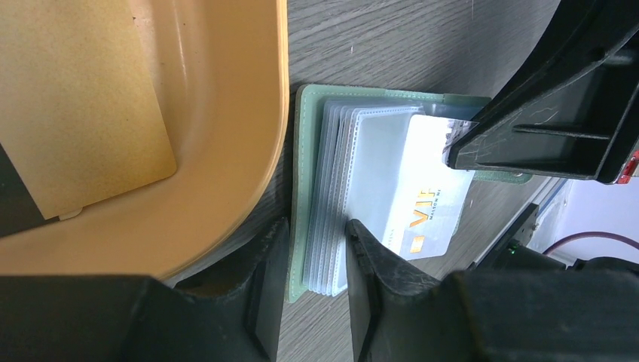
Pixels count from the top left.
The orange credit card at (75, 105) is how far from the yellow dish at (226, 151)? A rough figure will do.
about 4 centimetres

State how much farther from the camera the whitish credit card at (426, 204) is than the yellow dish at (226, 151). A rough figure will do.
about 9 centimetres

How far apart are the point at (412, 256) and the whitish credit card at (426, 204) in real space, point to point? A rough figure will do.
about 3 centimetres

What is the range offset of the point at (483, 186) behind the orange credit card at (75, 105)? A rough figure will do.
about 23 centimetres

Which is at a greater distance from the camera, the point at (412, 256) or the point at (381, 16)?
the point at (412, 256)

Out of the point at (473, 78) and the point at (606, 103), which one is the farther away?
the point at (473, 78)

Say the depth of the point at (460, 26). A rough figure will do.
about 19 centimetres

Tell me if the point at (474, 176) is beyond 9.1 centimetres from the camera. (yes/no)
yes

